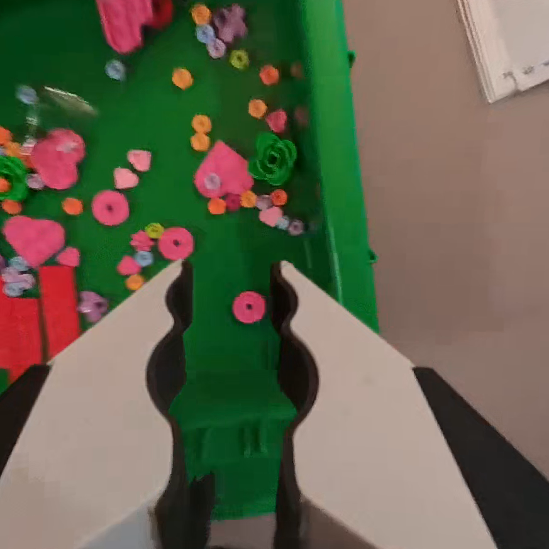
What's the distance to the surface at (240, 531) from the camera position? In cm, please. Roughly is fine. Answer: ~28 cm
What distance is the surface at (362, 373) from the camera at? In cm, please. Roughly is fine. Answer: ~9 cm
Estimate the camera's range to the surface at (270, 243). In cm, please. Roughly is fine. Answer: ~25 cm
